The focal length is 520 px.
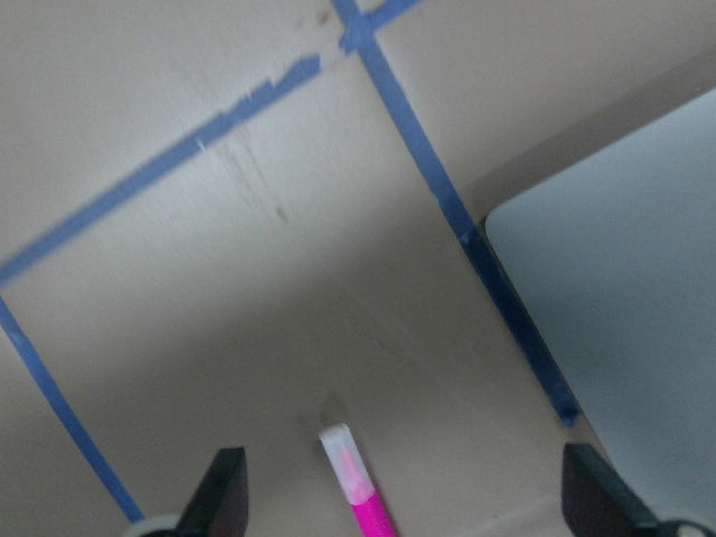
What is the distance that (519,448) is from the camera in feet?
0.86

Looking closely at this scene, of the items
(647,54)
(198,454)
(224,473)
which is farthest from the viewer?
(198,454)

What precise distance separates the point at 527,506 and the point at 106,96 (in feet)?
0.98

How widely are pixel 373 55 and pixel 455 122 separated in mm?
49

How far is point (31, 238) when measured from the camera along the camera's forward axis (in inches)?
10.91

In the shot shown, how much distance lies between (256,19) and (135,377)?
19.5 cm

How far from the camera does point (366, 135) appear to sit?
0.24m

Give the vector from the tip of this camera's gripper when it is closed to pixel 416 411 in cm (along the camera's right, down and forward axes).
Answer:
(1.6, 1.5, 10.6)

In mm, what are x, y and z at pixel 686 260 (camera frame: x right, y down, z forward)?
(144, -5, 230)

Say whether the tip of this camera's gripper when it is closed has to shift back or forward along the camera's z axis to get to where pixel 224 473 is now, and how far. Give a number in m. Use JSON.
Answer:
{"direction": "back", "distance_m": 0.031}

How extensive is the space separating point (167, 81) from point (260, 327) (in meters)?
0.13

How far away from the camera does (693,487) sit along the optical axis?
0.810 feet

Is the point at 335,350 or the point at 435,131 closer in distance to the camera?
the point at 435,131

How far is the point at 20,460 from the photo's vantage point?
0.30 metres

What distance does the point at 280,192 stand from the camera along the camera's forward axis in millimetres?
255

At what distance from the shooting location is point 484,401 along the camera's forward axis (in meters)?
0.26

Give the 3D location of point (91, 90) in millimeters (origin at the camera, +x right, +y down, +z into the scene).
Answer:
(-135, -90, 259)

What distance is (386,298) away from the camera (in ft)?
0.85

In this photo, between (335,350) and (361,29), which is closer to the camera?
(361,29)

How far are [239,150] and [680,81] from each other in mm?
201

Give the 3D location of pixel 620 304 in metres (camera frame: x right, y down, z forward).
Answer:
(0.118, 0.016, 0.237)

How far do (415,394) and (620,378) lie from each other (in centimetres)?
9.7

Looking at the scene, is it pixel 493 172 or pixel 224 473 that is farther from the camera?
pixel 493 172

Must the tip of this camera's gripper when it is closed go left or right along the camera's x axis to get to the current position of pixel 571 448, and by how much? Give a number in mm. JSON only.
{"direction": "right", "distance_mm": 44}

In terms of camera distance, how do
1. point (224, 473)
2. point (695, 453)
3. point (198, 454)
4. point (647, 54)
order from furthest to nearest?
point (198, 454) → point (695, 453) → point (647, 54) → point (224, 473)

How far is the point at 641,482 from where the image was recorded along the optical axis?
9.83 inches

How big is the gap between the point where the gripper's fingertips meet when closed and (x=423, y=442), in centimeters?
11.4
